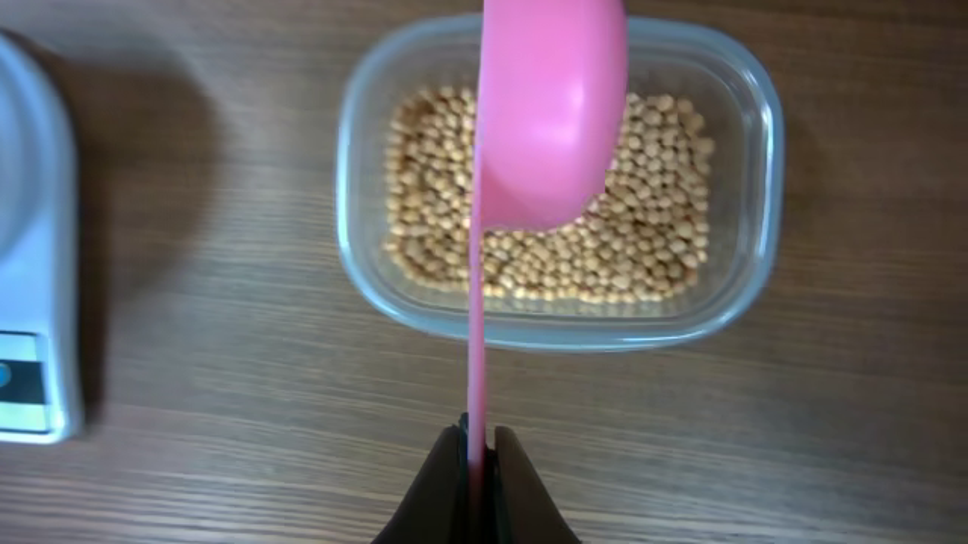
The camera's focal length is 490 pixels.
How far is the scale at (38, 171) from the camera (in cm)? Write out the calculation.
Real size ≈ 19.1 cm
Opposite edges: (40, 71), (40, 443)
Size in pixels = 443 - 71 = 372 px
Depth = focal length · real size / size in pixels = 490 · 19.1 / 372 = 25.2 cm
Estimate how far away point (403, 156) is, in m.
0.209
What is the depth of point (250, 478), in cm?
26.5
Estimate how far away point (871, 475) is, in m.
0.248
